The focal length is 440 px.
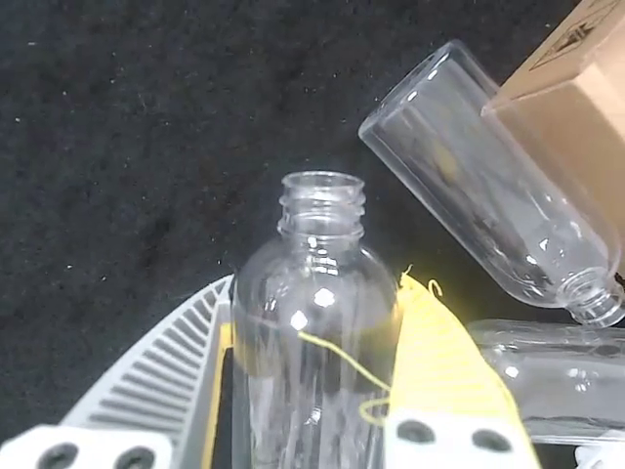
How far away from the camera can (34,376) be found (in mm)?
156

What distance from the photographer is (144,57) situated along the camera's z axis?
151 millimetres

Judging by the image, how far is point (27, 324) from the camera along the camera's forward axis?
0.507 feet

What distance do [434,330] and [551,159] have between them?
3.20 inches

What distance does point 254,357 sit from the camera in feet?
0.358

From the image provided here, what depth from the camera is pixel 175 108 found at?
15.4 centimetres

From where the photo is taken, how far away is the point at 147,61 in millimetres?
152

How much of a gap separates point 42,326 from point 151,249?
46 millimetres

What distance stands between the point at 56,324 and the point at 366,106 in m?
0.133

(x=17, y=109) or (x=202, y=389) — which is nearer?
(x=202, y=389)

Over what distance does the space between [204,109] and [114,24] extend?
4.0 cm

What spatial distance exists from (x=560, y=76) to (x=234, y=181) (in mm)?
105

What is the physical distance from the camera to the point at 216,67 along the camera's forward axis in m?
0.153

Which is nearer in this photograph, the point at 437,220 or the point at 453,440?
the point at 453,440

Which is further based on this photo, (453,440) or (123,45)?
(123,45)

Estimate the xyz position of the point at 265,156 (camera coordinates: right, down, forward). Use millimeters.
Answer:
(-13, -25, 158)

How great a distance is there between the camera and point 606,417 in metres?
0.144

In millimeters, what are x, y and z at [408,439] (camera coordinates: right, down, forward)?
(18, 36, 76)

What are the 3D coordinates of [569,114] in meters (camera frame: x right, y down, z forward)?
(0.077, -0.032, 0.128)

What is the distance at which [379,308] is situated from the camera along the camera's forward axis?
4.30 inches
